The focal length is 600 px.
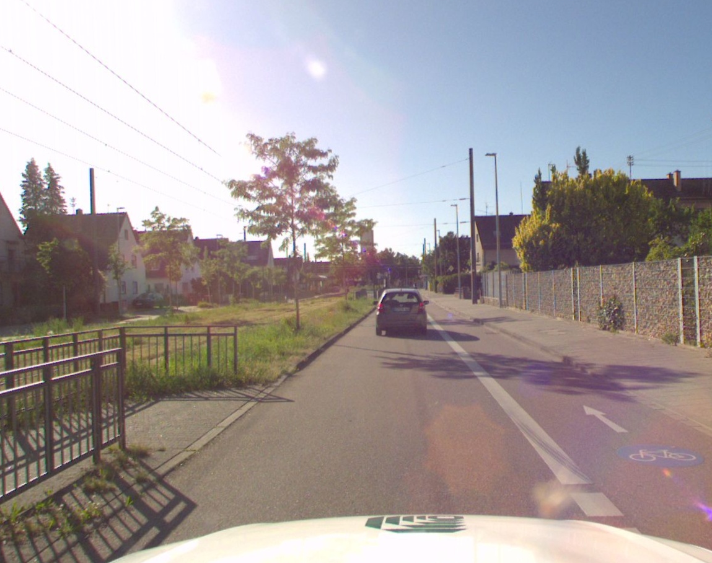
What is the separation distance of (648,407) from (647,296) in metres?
7.40

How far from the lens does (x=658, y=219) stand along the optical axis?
3476cm

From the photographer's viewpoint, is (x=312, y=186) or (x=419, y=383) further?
(x=312, y=186)

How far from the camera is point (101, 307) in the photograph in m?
50.9

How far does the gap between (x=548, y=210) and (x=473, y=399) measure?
23.8m

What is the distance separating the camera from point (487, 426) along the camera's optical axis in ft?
22.1

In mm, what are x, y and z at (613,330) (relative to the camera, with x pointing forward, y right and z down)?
(15878, 7097, 1327)

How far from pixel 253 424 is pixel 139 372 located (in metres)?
2.93

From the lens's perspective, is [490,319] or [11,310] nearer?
[490,319]

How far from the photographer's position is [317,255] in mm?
31876

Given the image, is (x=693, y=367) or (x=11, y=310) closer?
(x=693, y=367)

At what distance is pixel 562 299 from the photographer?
71.0 ft

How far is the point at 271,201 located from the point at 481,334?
25.6 feet

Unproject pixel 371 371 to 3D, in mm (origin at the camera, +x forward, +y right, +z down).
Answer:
(11472, 355, 1692)

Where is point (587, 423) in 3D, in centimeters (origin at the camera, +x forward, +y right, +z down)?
(669, 269, 161)

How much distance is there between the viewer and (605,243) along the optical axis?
29233 mm

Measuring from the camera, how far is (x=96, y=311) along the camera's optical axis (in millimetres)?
46522

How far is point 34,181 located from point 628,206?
134 feet

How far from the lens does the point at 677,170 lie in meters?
56.6

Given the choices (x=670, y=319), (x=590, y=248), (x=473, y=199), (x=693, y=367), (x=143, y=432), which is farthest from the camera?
(x=473, y=199)

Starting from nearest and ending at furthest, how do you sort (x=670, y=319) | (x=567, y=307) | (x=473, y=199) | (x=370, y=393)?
(x=370, y=393), (x=670, y=319), (x=567, y=307), (x=473, y=199)

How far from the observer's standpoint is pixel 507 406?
305 inches

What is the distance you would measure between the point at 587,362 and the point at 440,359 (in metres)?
3.09
